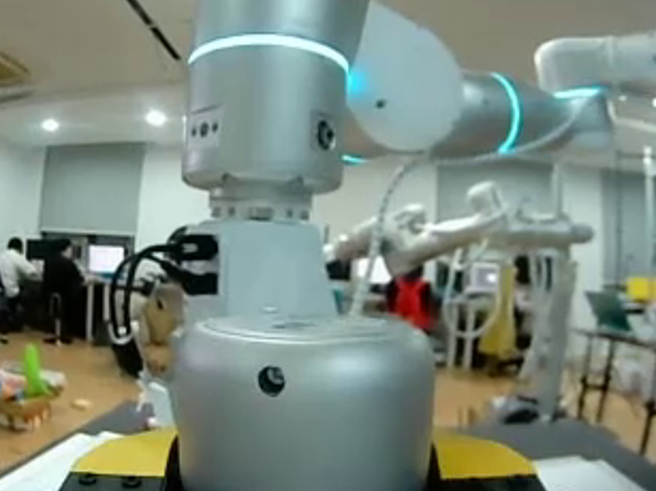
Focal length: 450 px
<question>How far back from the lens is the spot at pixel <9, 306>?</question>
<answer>approximately 3.96 meters</answer>
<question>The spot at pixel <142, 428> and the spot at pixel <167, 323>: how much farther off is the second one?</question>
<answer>approximately 2.84 meters</answer>
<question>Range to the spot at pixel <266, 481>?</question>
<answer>approximately 0.07 meters</answer>
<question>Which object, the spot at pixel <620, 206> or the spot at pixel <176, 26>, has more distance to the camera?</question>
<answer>the spot at pixel <620, 206></answer>
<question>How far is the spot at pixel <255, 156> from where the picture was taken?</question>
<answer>approximately 0.23 meters</answer>
